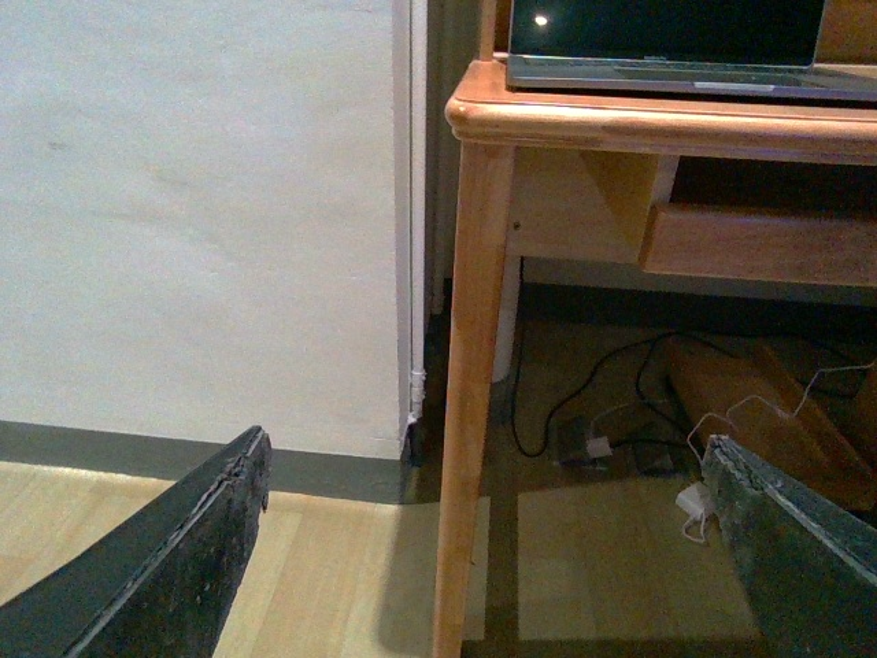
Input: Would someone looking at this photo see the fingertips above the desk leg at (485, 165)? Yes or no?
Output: no
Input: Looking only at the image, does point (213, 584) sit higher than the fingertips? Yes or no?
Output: no
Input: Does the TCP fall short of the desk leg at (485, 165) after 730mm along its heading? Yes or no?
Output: no
